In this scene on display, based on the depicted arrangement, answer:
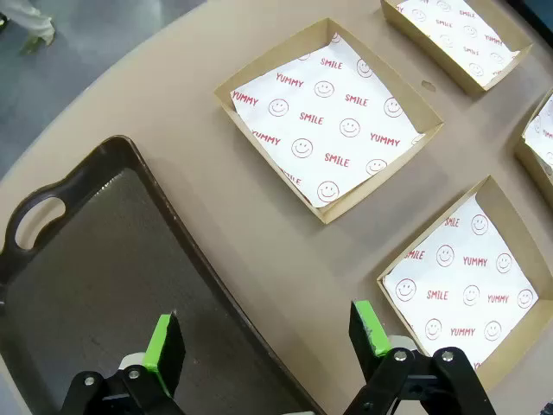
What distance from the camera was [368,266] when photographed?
0.238 meters

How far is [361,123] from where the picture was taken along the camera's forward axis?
0.256 m

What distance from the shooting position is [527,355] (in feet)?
0.681

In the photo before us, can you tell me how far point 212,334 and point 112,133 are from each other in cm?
21.6

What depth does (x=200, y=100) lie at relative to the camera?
0.276m

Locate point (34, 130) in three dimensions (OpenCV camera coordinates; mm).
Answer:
(-994, -337, 988)

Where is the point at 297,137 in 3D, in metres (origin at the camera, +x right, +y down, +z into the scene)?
(0.018, -0.062, 0.258)

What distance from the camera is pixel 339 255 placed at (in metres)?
0.241

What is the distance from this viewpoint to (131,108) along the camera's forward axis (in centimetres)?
28.3

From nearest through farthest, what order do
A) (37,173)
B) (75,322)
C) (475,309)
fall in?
(475,309) < (75,322) < (37,173)

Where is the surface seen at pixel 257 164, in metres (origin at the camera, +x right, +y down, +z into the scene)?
(-0.016, -0.039, 0.260)

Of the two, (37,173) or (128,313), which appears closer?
(128,313)

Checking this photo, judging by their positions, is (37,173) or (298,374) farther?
(37,173)

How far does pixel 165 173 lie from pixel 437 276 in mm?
250

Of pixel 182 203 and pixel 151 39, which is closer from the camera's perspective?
pixel 182 203

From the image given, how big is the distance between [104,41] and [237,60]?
1151 mm

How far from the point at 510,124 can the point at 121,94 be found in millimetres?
406

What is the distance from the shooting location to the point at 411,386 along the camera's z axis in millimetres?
87

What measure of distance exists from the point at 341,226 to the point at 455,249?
0.102 m

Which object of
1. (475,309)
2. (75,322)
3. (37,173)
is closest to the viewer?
(475,309)

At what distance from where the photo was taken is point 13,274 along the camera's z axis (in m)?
0.263

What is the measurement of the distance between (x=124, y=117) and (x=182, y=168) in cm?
9.3

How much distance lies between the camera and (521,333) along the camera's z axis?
0.689ft
